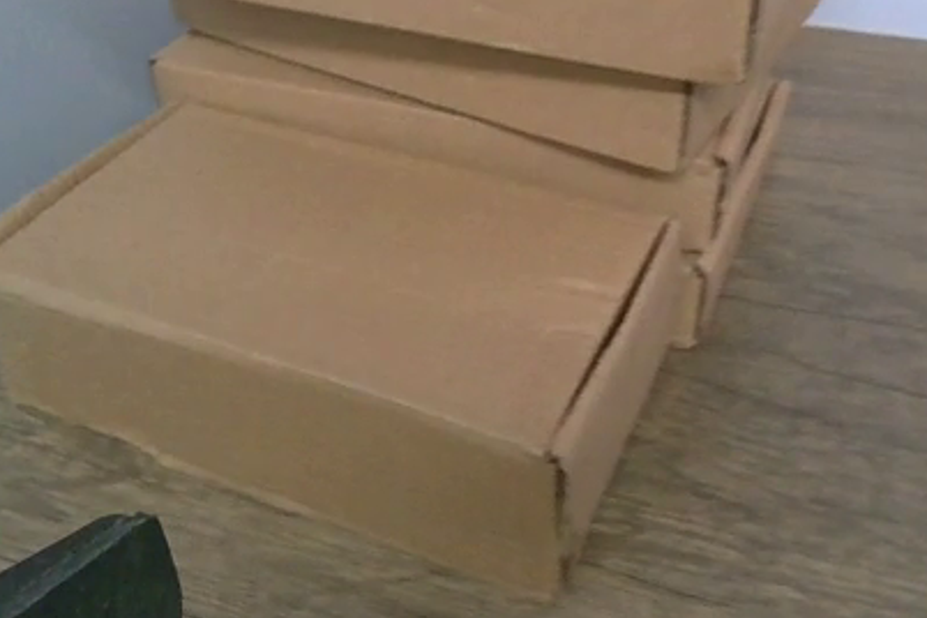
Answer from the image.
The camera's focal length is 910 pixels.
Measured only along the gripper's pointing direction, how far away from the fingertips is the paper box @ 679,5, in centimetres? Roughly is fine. 15
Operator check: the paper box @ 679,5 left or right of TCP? right
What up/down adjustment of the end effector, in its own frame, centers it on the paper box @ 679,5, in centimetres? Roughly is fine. up 3
